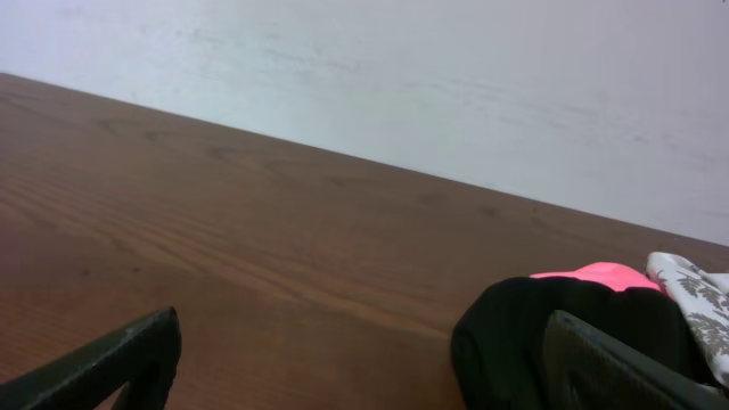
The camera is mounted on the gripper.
State the distance between the gripper fingertips and the grey leaf-patterned cloth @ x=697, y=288.
[A] 35.1 cm
[B] 106.8 cm
[C] 73.7 cm
[D] 50.9 cm
Answer:
[A] 35.1 cm
Give me the side offset to the black garment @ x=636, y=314, measured from the fingertips.
[A] right 20.8 cm
[B] left 20.8 cm
Answer:
[A] right 20.8 cm
How far to go forward till I'm level with the black garment?
[A] 14.7 cm
[B] 8.0 cm
Answer:
[A] 14.7 cm
